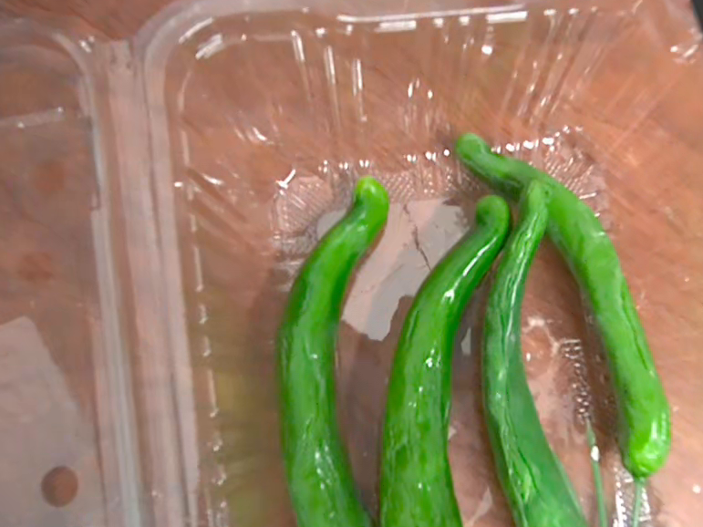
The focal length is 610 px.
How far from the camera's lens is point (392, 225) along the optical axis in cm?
17.9

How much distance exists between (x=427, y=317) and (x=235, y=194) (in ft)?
0.215

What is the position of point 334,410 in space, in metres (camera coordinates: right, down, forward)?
(-0.003, 0.035, 0.156)

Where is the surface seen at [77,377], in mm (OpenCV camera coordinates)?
(-69, 29, 177)

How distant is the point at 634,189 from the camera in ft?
0.582

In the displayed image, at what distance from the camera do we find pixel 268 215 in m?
0.182

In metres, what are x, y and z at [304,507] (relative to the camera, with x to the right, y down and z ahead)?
(-0.010, 0.055, 0.148)

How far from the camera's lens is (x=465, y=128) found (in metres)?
0.184

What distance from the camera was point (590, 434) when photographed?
0.164 m

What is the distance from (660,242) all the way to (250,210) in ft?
0.398

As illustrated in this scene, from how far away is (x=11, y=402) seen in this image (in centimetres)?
17.7

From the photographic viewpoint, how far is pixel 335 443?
0.500ft

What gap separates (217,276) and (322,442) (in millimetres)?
55

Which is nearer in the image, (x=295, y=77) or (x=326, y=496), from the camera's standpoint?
(x=326, y=496)

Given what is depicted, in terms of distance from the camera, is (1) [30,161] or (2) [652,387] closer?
(2) [652,387]

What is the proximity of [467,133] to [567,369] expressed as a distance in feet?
0.236

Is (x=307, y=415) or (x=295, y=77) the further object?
(x=295, y=77)

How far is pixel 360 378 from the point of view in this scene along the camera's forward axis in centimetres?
17.2

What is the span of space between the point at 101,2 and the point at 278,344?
106mm

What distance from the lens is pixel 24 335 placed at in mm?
180

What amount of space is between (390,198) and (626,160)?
0.242 ft
